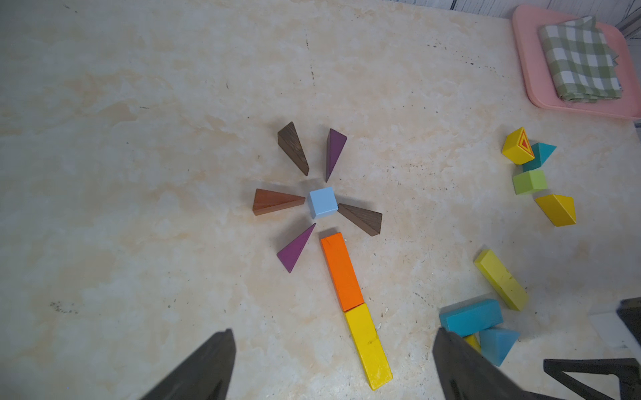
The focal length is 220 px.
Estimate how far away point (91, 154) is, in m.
0.26
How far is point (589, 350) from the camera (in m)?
0.35
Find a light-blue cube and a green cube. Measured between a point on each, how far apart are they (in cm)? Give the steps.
Light-blue cube: pixel (324, 206), depth ≈ 27.5 cm
Green cube: pixel (530, 182), depth ≈ 35.4 cm
Gap across the image ≈ 32.7 cm
Depth gap = 35.4 − 27.5 = 7.9 cm
Straight-line distance = √(gap across the image² + depth gap²) = √(32.7² + 7.9²) = 33.6 cm
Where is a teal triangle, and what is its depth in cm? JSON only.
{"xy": [499, 339], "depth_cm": 29.3}
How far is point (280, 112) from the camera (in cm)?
31.8
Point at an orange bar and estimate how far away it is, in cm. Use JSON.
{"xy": [337, 256], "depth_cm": 28.3}
